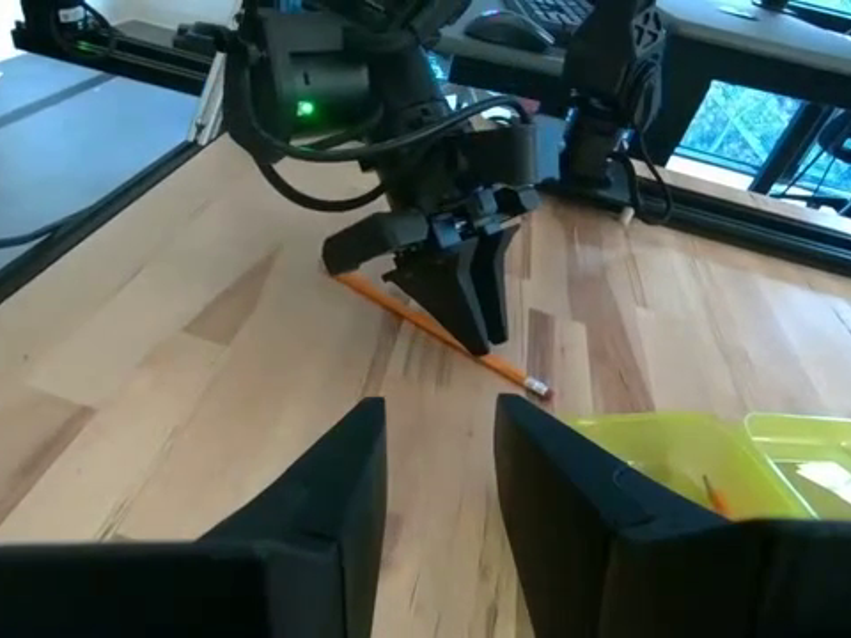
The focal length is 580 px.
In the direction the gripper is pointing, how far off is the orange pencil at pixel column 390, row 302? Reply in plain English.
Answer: 11.2 inches forward.
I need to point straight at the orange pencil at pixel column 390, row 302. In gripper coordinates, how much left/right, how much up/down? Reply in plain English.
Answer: It's 0.2 inches left and 2.8 inches down in the gripper's frame.
